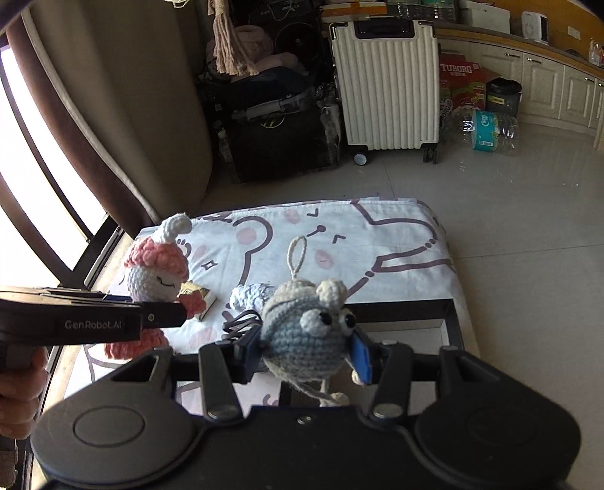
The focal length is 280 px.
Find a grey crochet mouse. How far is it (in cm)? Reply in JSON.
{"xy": [307, 323], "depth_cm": 11.6}
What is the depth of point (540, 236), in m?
0.61
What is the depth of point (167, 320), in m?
0.15
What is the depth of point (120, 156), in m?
0.53
